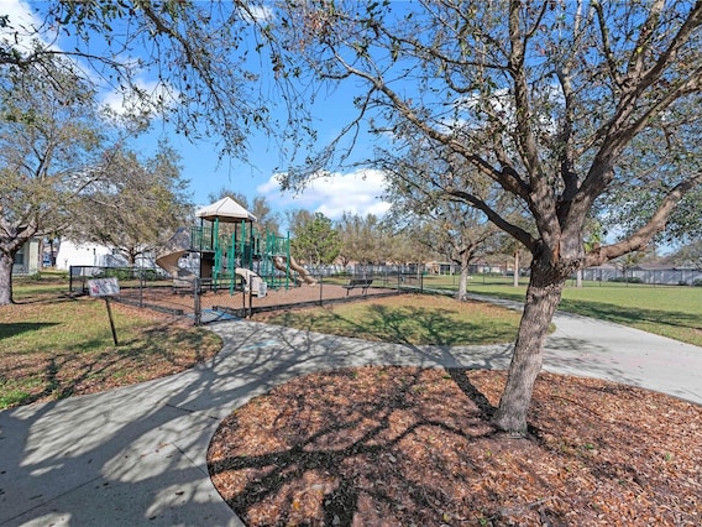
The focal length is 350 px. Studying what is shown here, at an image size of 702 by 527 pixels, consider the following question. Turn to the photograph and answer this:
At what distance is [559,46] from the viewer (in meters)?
4.00

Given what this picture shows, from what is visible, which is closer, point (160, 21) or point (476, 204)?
point (160, 21)

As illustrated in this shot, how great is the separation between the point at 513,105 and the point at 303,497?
428cm

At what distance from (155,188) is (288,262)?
931 cm

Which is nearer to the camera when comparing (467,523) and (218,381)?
(467,523)

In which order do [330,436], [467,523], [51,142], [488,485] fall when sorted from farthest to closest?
[51,142]
[330,436]
[488,485]
[467,523]

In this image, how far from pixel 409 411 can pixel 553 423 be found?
62.7 inches

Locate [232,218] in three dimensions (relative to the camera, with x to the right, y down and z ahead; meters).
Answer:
(-5.75, -2.18, 16.46)

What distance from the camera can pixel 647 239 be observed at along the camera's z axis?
3406 millimetres

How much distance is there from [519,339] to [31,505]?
4463 millimetres

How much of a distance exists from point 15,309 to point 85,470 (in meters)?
11.6

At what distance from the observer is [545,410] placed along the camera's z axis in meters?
4.41

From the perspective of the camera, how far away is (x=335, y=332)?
8.97 m

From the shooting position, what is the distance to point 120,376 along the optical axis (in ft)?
16.5

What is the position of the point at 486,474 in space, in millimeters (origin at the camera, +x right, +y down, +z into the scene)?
(1138, 1787, 2993)

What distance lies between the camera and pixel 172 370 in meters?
5.40

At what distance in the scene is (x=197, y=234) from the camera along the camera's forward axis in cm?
1815

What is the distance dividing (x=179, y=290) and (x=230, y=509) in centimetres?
1672

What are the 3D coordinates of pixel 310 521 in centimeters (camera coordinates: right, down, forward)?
(-28, 175, 234)

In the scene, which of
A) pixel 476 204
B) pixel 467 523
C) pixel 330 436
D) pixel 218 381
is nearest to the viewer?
pixel 467 523

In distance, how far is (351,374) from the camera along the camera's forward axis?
557 cm

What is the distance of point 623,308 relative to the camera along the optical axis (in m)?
17.8

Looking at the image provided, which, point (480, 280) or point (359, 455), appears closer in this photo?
point (359, 455)
